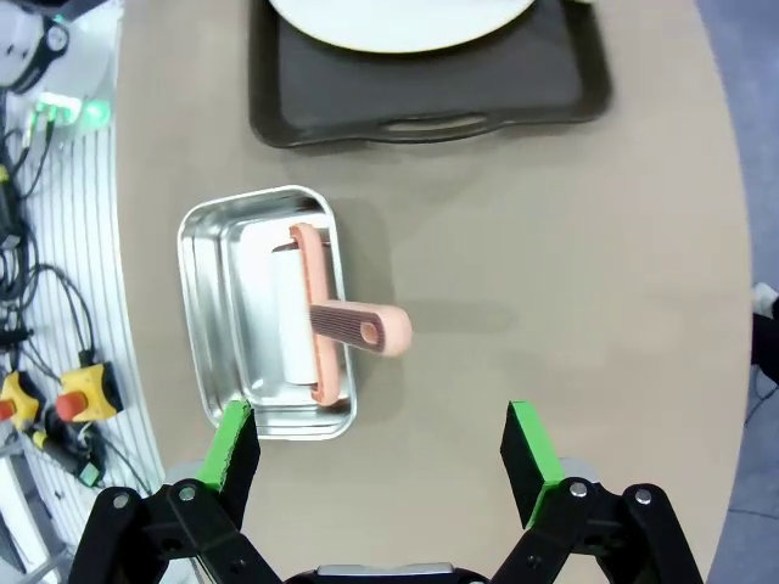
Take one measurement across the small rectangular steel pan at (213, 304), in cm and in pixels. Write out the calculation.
Actual size ≈ 18.6 cm
Opposite edges: (252, 192), (281, 438)
Size in the image = √((281 − 252)² + (438 − 192)²) = 248 px
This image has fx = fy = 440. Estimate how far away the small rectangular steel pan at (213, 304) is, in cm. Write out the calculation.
Distance from the camera = focal length × actual size / size in the image = 440 × 18.6 / 248 = 33.0 cm
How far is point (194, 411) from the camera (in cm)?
39.1
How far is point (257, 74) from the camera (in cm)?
32.4
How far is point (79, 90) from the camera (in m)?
0.49
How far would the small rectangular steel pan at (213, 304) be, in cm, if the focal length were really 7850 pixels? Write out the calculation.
Distance from the camera = focal length × actual size / size in the image = 7850 × 18.6 / 248 = 588.8 cm
